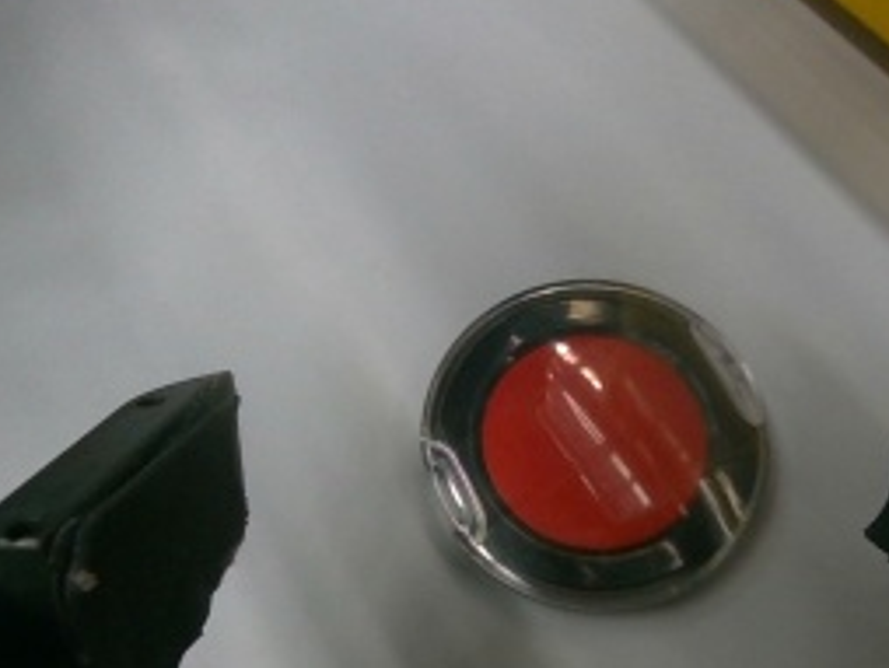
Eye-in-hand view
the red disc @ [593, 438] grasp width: 4cm
